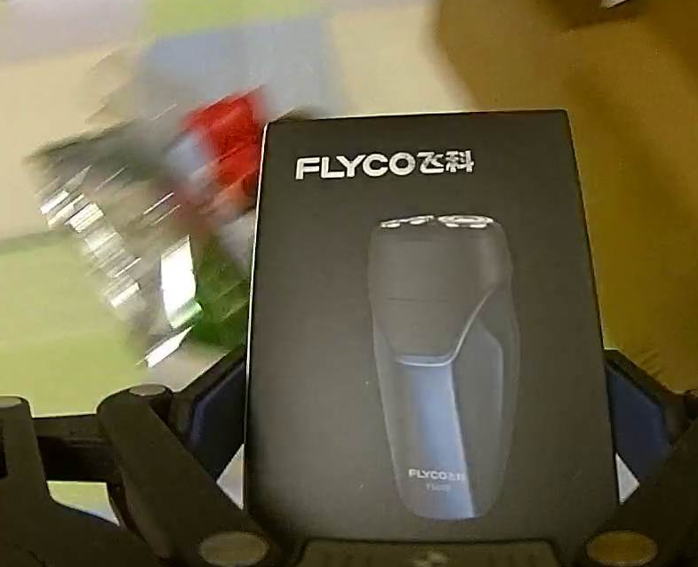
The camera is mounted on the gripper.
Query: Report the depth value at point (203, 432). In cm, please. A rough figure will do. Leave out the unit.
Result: 12
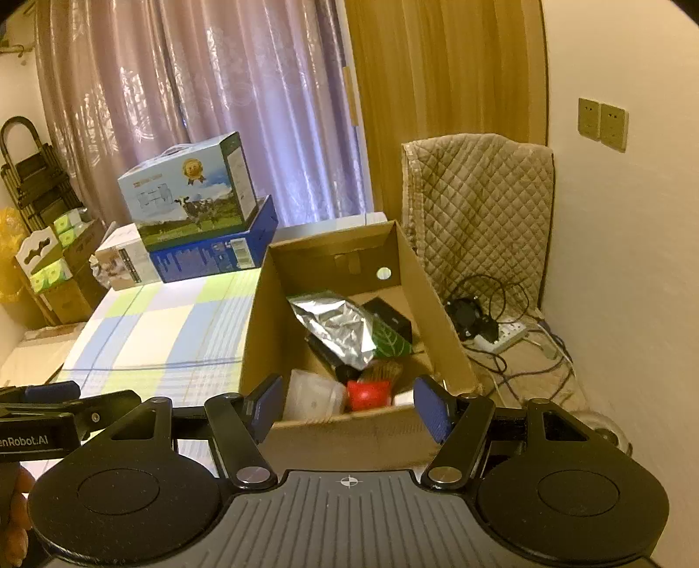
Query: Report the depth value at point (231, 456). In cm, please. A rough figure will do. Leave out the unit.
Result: 6
